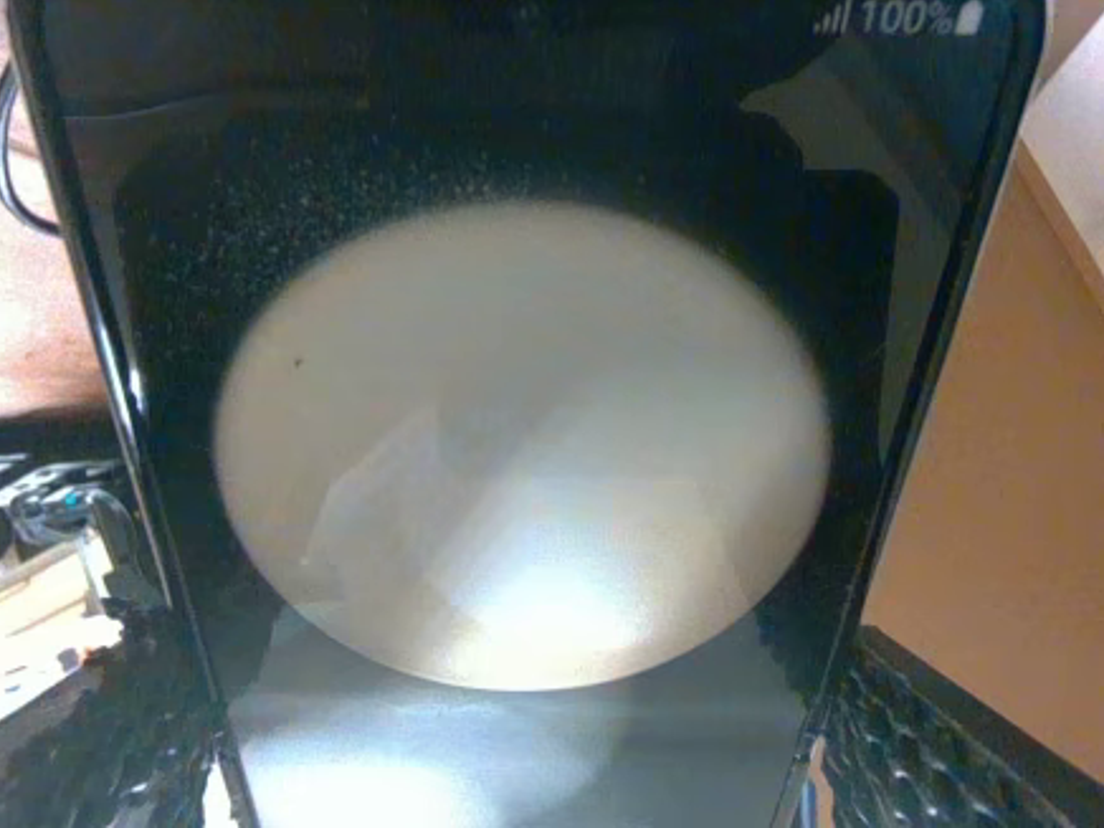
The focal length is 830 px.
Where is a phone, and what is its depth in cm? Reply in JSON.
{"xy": [522, 183], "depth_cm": 6.5}
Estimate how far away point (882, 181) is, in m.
0.065
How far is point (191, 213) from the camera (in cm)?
6.6
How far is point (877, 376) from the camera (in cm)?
7.3
